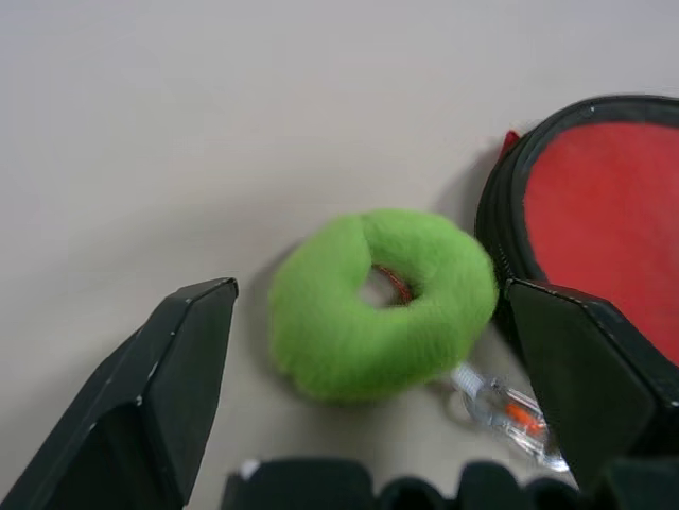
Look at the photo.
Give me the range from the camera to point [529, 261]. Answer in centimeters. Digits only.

12.1

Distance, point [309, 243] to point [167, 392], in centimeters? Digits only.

6.5

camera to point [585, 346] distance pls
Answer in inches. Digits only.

2.8

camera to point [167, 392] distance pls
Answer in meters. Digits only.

0.063

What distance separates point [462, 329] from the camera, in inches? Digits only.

4.2

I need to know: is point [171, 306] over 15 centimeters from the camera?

no

